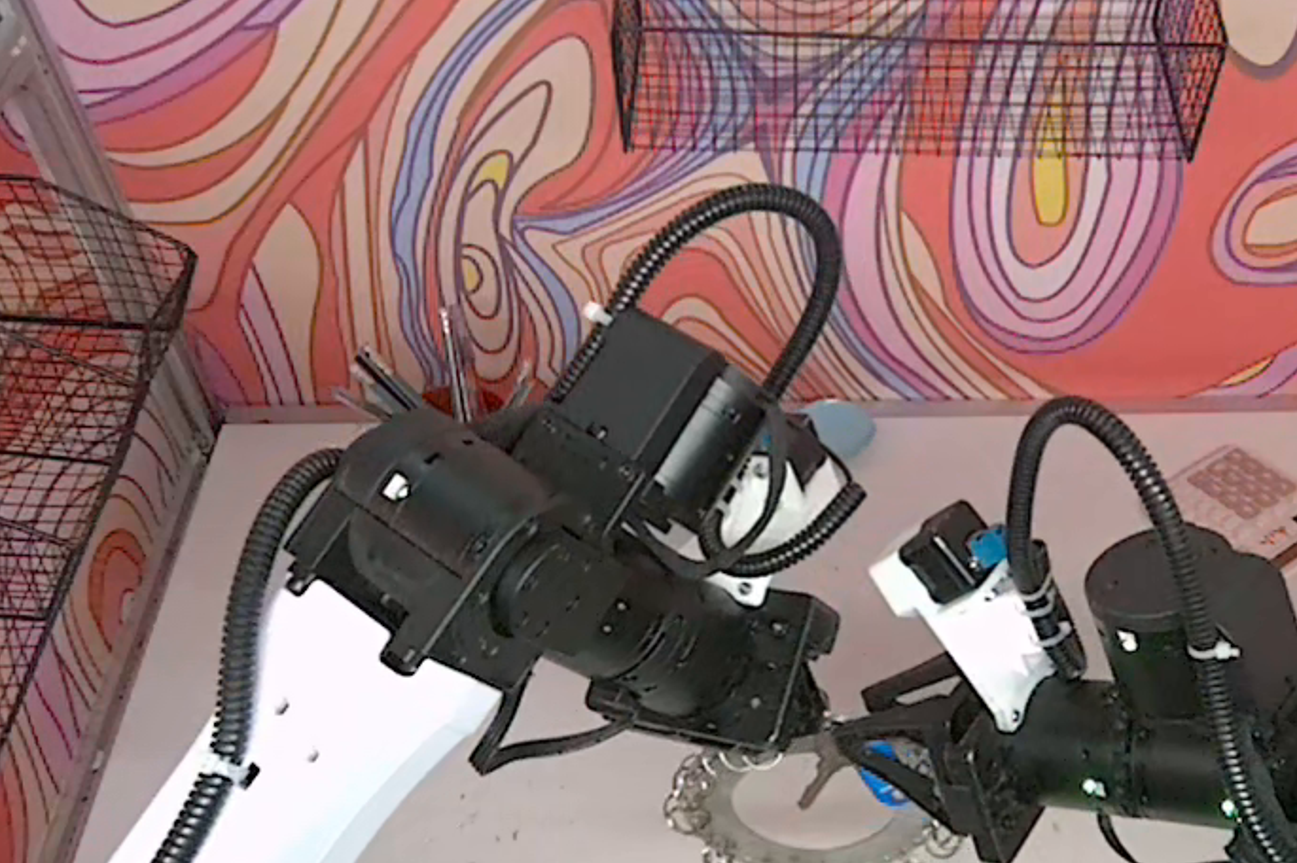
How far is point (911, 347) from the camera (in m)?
1.240
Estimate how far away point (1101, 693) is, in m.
0.583
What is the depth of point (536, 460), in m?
0.484
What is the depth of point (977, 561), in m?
0.576
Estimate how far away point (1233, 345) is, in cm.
123.5
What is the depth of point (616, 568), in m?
0.461
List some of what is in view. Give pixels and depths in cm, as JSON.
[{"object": "aluminium frame post", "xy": [93, 178], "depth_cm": 105.8}]
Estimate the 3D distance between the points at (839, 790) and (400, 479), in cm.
32.0
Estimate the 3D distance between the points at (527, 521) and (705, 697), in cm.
16.0
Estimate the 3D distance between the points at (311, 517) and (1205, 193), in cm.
89.7
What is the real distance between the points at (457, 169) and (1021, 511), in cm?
72.9
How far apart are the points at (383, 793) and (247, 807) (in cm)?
4.2
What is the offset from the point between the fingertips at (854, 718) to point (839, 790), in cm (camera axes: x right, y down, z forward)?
-0.7, 3.6, 0.4
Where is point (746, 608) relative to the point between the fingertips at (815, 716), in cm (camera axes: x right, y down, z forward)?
-2.8, -5.5, -8.2
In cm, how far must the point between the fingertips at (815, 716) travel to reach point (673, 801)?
10.4
